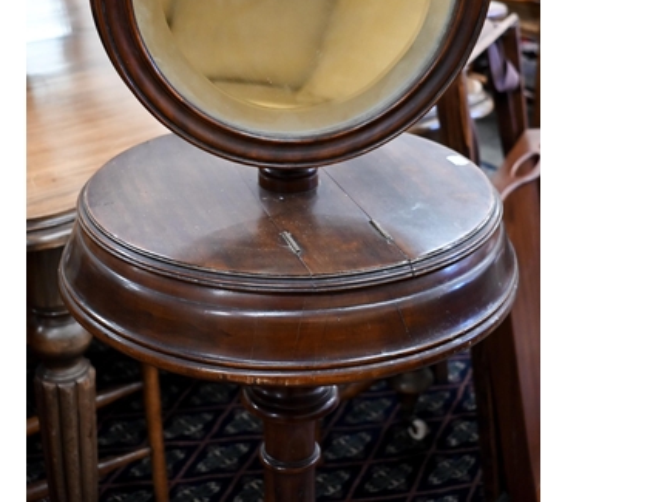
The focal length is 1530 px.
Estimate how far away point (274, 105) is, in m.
1.371
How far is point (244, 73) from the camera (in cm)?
135.8
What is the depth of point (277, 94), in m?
1.370
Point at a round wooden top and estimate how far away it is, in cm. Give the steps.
Pixel: (289, 264)
Edge pixels: (64, 264), (514, 264)
Apparent size = 514 - 64 = 450 px
True size ≈ 39.5 cm
Distance from the camera = focal length × true size / apparent size = 1530 × 39.5 / 450 = 134.3 cm
